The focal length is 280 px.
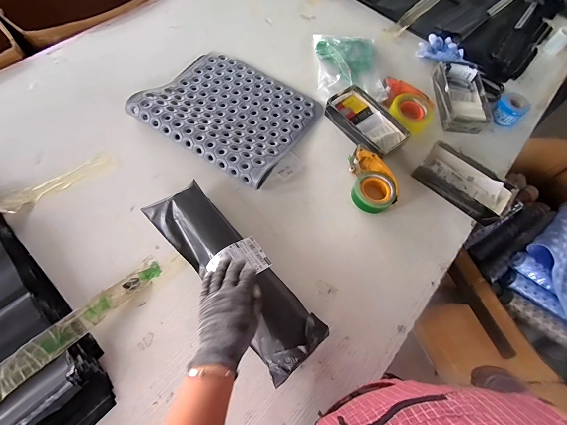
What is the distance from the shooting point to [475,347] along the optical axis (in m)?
0.935

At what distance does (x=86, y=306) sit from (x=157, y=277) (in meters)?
0.127

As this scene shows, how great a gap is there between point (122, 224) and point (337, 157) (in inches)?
21.24

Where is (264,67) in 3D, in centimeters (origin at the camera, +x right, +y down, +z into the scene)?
(-6.8, -51.2, 97.9)

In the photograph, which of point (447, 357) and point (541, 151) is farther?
point (541, 151)

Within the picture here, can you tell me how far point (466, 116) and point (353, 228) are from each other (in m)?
0.460

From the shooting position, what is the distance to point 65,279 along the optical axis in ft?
1.781

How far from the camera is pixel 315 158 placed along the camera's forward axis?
2.370ft

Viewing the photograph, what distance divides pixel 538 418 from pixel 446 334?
34.34 inches

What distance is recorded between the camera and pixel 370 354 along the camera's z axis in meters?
0.539

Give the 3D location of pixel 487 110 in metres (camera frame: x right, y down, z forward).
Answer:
(0.567, -0.285, 0.768)

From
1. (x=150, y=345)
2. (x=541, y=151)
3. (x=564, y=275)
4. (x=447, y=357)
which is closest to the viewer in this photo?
(x=150, y=345)

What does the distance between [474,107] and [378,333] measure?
0.688m

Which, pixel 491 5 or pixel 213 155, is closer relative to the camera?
pixel 213 155

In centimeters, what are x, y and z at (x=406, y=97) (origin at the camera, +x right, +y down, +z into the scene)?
(34.7, -32.6, 78.1)

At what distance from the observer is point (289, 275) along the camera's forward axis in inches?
23.13

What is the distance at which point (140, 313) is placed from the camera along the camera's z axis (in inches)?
21.22

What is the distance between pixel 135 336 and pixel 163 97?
0.576 meters

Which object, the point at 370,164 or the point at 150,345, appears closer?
the point at 150,345

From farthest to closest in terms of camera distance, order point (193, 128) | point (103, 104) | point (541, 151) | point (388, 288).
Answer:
1. point (541, 151)
2. point (103, 104)
3. point (193, 128)
4. point (388, 288)

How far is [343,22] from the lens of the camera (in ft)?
3.248

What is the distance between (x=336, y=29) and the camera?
0.968 metres

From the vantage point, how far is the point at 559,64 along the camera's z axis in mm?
996
